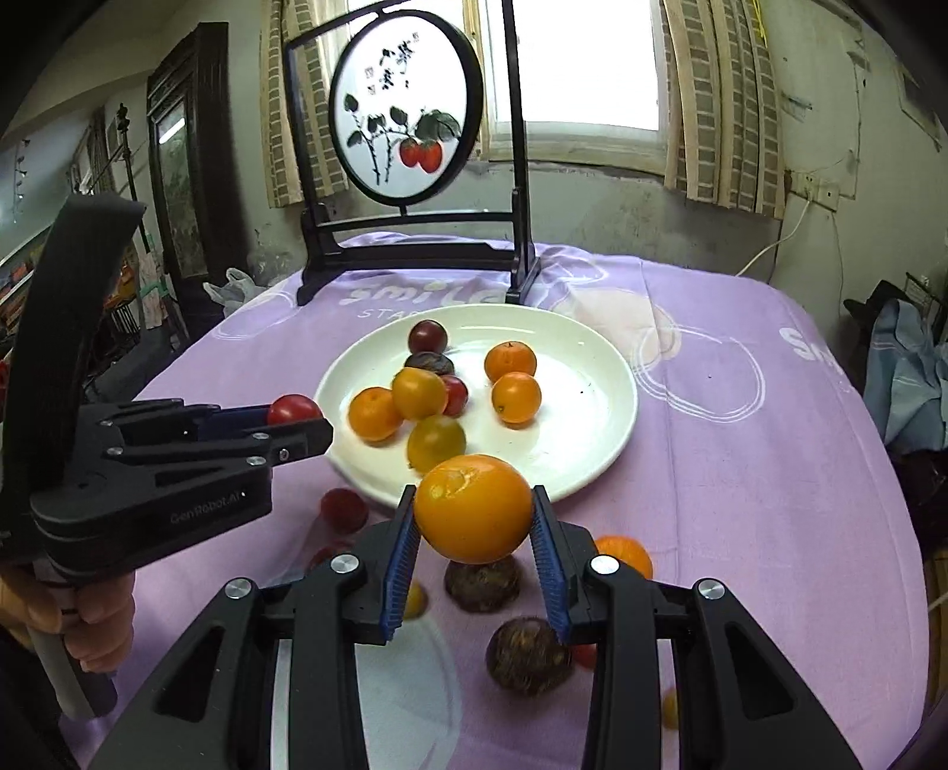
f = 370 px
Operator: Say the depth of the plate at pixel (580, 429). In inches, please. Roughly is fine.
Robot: 11 inches
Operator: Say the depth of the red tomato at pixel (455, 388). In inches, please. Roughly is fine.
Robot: 11 inches
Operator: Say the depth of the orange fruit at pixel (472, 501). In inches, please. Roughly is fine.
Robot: 4 inches
